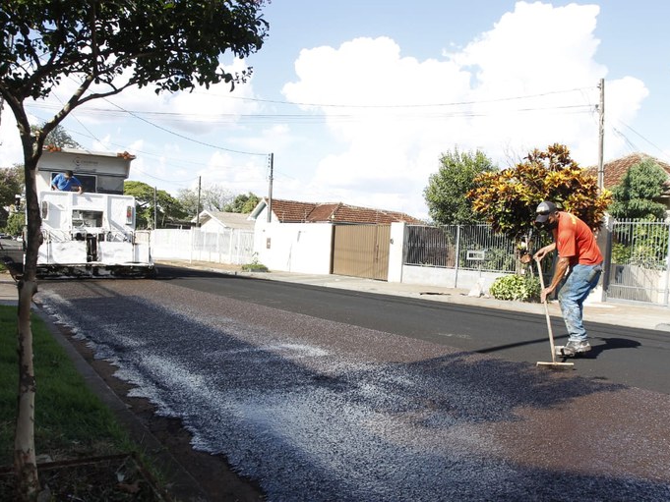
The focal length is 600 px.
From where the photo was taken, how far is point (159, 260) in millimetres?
36824

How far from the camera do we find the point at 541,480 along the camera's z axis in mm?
3525

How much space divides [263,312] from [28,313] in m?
8.08

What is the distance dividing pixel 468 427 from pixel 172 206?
253 feet

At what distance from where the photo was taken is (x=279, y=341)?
795 cm

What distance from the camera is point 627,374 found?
653cm

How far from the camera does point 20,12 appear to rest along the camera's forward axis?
332 centimetres

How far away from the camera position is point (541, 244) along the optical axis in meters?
16.7

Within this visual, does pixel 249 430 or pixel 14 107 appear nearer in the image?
pixel 14 107

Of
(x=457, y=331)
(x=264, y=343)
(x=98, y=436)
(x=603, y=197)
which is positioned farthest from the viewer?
(x=603, y=197)

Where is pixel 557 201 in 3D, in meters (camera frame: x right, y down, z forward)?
(5.22, -1.16, 14.16)

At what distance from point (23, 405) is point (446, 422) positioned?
2.98 metres

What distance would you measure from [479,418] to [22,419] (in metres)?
3.26

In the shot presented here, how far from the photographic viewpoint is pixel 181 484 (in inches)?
128

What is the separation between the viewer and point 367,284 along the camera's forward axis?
20.4m

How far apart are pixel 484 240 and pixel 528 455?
50.1ft

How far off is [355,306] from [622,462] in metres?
9.19

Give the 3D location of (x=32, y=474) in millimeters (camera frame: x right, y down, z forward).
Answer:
(-1367, 1015, 2700)

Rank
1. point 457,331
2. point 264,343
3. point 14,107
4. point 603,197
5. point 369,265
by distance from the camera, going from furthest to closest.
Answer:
1. point 369,265
2. point 603,197
3. point 457,331
4. point 264,343
5. point 14,107

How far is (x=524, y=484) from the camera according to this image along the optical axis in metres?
3.46

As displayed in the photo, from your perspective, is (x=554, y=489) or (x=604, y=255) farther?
(x=604, y=255)

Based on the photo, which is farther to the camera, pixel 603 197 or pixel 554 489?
pixel 603 197

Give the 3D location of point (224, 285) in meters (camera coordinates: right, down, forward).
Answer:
(-3.15, 0.99, 17.11)
